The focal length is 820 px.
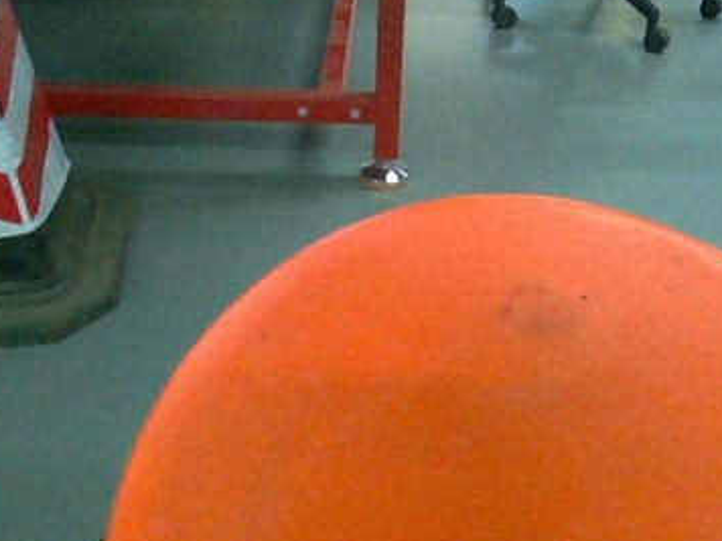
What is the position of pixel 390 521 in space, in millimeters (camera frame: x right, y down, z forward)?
(2, 21, 71)

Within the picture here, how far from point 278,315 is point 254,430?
0.048ft

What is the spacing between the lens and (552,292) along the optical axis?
0.289ft

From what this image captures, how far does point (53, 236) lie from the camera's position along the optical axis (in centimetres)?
104.3

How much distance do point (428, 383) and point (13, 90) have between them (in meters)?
1.014

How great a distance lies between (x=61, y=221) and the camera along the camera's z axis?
3.501 ft

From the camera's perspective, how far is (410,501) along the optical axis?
0.237 ft

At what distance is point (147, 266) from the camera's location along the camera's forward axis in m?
1.120

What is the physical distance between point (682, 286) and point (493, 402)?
2.6 centimetres

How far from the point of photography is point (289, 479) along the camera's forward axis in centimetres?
7.5

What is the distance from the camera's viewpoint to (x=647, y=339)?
0.083 m

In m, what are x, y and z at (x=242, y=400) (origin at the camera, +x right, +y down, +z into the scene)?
(-0.012, 0.013, 0.082)

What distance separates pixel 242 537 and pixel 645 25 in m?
1.998

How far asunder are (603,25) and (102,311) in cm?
152.0

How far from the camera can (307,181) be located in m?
1.324

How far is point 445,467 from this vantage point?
0.244 feet

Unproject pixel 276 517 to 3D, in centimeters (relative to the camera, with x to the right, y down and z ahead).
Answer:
(-0.7, 2.2, 7.3)

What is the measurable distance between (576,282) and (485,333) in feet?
0.041
